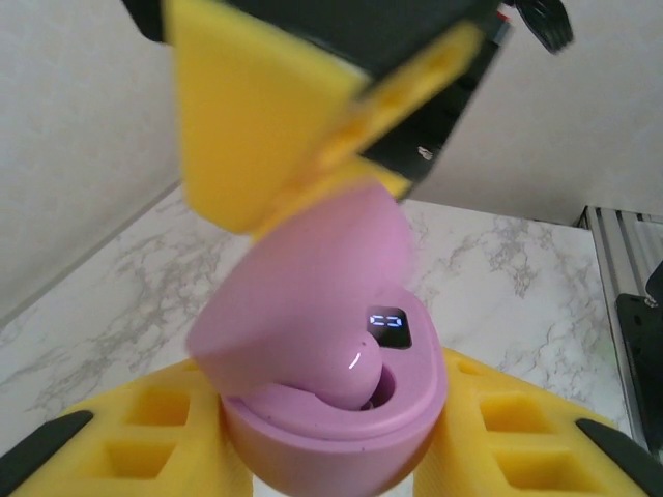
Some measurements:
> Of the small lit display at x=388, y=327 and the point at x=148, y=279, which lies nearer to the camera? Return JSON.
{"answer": "small lit display at x=388, y=327"}
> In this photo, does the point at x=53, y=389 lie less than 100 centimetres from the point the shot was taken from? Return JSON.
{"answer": true}
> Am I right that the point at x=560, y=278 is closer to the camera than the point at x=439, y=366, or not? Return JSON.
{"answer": false}
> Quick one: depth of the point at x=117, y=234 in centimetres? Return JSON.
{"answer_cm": 64.8}
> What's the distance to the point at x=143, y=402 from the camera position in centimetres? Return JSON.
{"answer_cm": 6.7}
